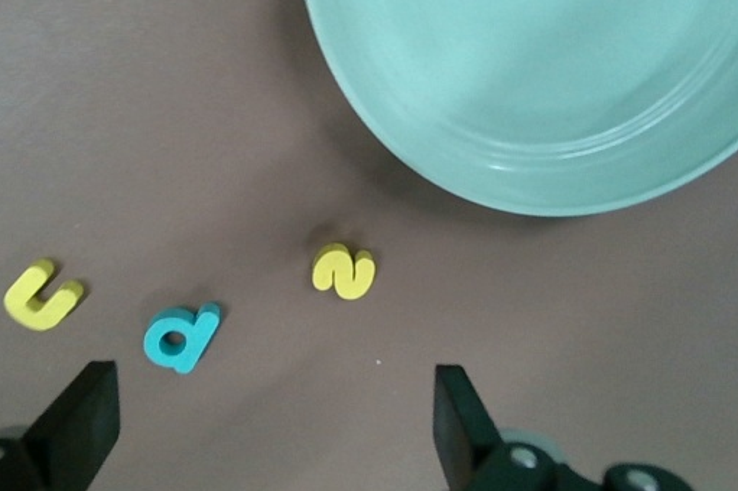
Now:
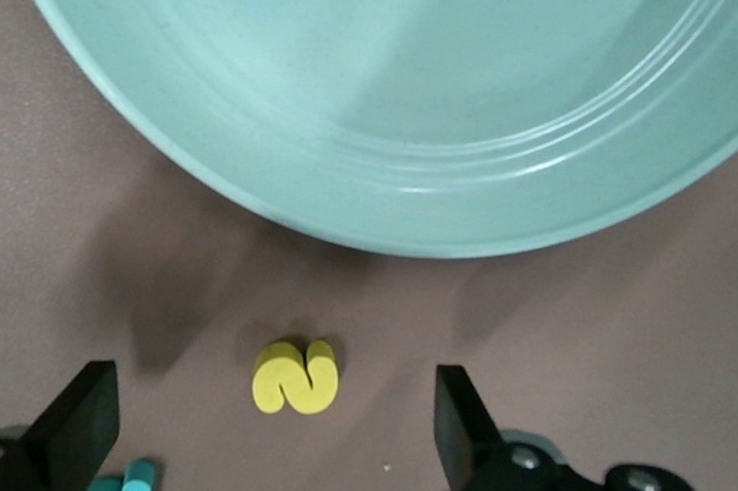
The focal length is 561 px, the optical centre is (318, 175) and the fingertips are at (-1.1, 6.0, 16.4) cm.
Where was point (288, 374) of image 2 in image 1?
[342, 264]
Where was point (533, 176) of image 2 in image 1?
[542, 174]
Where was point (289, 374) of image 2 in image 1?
[342, 265]
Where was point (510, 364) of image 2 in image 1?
[500, 303]
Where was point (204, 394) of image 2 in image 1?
[276, 265]
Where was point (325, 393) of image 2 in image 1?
[361, 286]
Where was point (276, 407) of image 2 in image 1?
[325, 287]
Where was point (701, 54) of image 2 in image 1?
[665, 128]
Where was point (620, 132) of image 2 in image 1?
[604, 162]
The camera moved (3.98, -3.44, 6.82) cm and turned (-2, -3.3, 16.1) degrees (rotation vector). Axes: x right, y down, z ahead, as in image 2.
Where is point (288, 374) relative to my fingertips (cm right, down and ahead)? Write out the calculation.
Match in image 1: (342, 264)
Lens distortion: small
Without the rotation = (342, 264) rotated by (2, 3.3, -16.1) degrees = (395, 230)
Parallax in y = 230 - 374 = -144 px
Pixels from centre = 230 - 175 = 55 px
Depth = (focal length × move down - pixels from centre × move ahead) / parallax = (561 × (-3.44) - 55 × 6.82) / (-144) = (-1929.84 - 375.1) / (-144) = -2304.94 / (-144) = 16.0 cm
Right of the camera = (x - centre x) × depth / focal length = (288 - 318) × 16.0 / 561 = -0.9 cm
Down from the camera = (y - centre y) × depth / focal length = (374 - 175) × 16.0 / 561 = 5.7 cm
Offset = (right, down, depth) - fingertips = (-0.9, 5.7, 16.0) - (-1.1, 6.0, 16.4) = (0.2, -0.3, -0.4) cm
Would closing now pinch that exact spot? yes
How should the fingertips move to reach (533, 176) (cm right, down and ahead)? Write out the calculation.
Match in image 1: (542, 174)
Lens distortion: small
Without the rotation = (542, 174) rotated by (2, 3.3, -16.1) degrees = (568, 86)
Parallax in y = 86 - 176 = -90 px
Pixels from centre = 86 - 175 = -89 px
Depth = (focal length × move down - pixels from centre × move ahead) / parallax = (561 × (-3.44) - (-89) × 6.82) / (-90) = (-1929.84 - (-606.98)) / (-90) = -1322.86 / (-90) = 14.7 cm
Right of the camera = (x - centre x) × depth / focal length = (533 - 318) × 14.7 / 561 = 5.6 cm
Down from the camera = (y - centre y) × depth / focal length = (176 - 175) × 14.7 / 561 = 0.0 cm
Offset = (right, down, depth) - fingertips = (5.6, 0.0, 14.7) - (-1.1, 6.0, 16.4) = (6.7, -6.0, -1.7) cm
Would closing now pinch that exact spot? no
